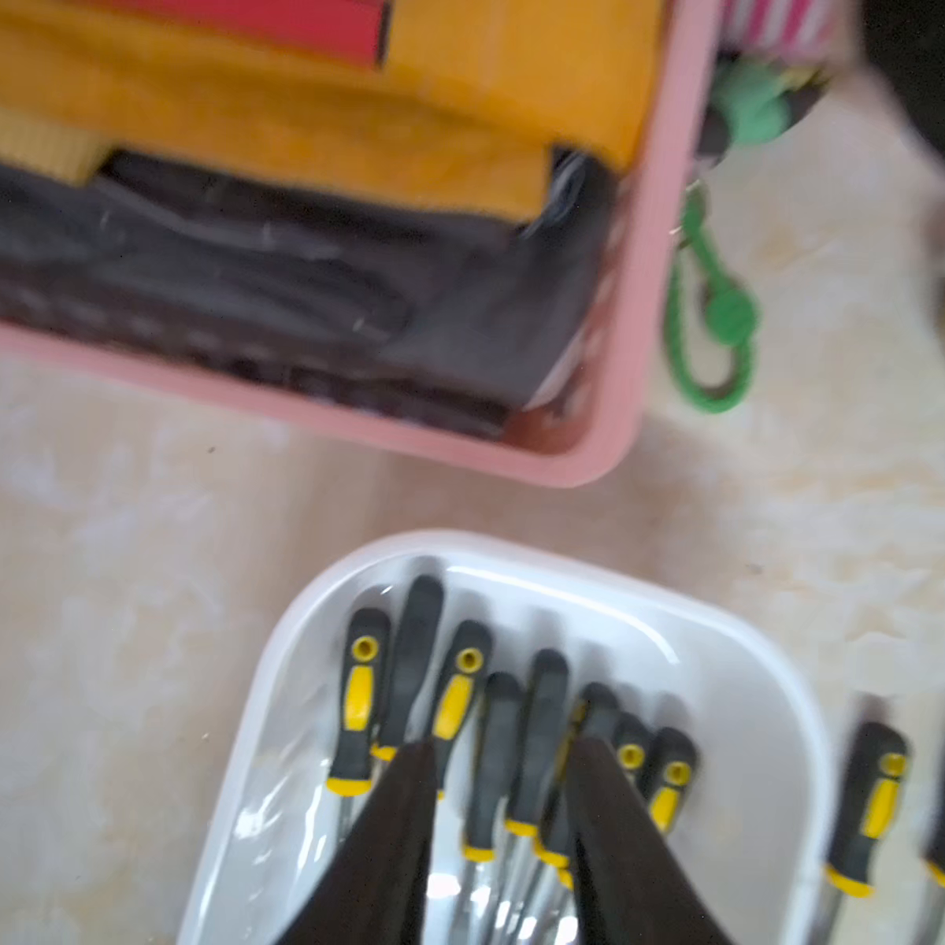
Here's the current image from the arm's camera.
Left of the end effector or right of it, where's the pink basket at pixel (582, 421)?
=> To bring the tool in line with the pink basket at pixel (582, 421), nudge it right.
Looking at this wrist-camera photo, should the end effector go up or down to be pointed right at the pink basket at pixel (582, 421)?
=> In my own camera frame, to point at the pink basket at pixel (582, 421) I have to go up.
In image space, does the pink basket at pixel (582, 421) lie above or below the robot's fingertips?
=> The pink basket at pixel (582, 421) appears above the robot's fingertips in the picture.
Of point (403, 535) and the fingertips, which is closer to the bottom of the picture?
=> The fingertips are closer to the bottom edge than point (403, 535).
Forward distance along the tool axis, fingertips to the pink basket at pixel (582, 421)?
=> The along-axis distance from the fingertips to the pink basket at pixel (582, 421) works out to 6.3 cm.
